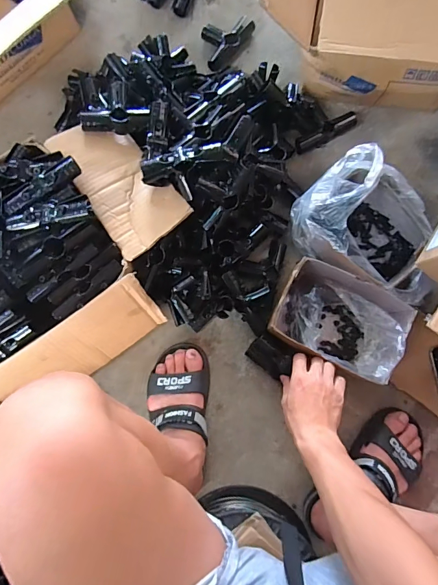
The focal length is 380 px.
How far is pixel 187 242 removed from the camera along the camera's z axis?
68.7 cm

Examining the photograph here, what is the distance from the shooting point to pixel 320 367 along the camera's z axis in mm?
619

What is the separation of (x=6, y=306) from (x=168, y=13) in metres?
0.736

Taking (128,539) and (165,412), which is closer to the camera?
(128,539)

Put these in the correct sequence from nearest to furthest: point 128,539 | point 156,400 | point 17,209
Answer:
point 128,539 → point 17,209 → point 156,400

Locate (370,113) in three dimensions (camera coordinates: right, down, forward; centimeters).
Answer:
(32.6, -38.7, 79.9)

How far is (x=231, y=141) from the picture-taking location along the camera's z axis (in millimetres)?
610

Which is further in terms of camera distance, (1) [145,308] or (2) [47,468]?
(1) [145,308]

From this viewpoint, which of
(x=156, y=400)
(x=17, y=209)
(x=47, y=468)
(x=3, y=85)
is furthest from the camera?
(x=3, y=85)

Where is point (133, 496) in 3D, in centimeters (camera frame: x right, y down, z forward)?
(-7.1, 16.9, 32.1)

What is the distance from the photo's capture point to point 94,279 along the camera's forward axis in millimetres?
597

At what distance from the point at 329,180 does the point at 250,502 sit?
585mm

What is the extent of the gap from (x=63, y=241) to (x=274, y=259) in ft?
1.228

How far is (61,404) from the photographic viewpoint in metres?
0.286

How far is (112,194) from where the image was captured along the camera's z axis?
0.623 metres

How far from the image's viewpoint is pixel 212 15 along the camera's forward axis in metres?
0.823

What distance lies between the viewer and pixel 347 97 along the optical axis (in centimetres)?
75.4

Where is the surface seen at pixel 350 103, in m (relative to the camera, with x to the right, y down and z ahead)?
(0.276, -0.398, 0.777)

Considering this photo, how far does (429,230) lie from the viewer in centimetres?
68.0

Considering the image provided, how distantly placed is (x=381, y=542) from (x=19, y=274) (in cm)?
57.5

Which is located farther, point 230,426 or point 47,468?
point 230,426

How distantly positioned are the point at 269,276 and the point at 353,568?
0.440 metres
